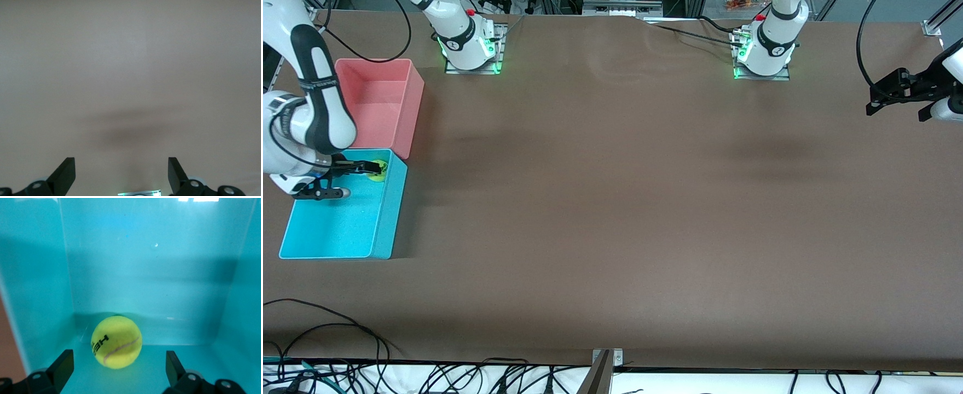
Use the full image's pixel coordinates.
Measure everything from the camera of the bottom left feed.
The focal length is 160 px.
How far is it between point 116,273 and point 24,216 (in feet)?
0.358

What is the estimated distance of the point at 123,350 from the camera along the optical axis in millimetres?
187

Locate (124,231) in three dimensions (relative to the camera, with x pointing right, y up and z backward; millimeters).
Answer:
(-9, 76, -185)

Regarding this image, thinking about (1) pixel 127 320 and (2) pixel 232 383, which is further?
(1) pixel 127 320

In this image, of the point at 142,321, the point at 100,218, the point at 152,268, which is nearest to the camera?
the point at 100,218

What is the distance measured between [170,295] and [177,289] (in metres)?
0.012

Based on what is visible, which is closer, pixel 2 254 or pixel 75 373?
pixel 2 254

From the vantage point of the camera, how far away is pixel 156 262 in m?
0.199

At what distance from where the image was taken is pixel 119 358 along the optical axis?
0.188m

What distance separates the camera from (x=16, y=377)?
268mm

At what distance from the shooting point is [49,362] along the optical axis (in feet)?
0.557

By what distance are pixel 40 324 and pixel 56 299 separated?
3.7 centimetres

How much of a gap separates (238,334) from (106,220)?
21.6cm

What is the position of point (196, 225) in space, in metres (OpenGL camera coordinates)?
(0.076, 0.084, -0.183)

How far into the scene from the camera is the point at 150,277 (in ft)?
0.679

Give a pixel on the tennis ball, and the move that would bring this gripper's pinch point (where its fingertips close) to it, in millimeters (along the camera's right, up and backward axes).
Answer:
(117, 342), offset (-6, 6, -22)

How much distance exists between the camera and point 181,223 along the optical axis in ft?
0.598

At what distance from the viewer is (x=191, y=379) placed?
102 mm
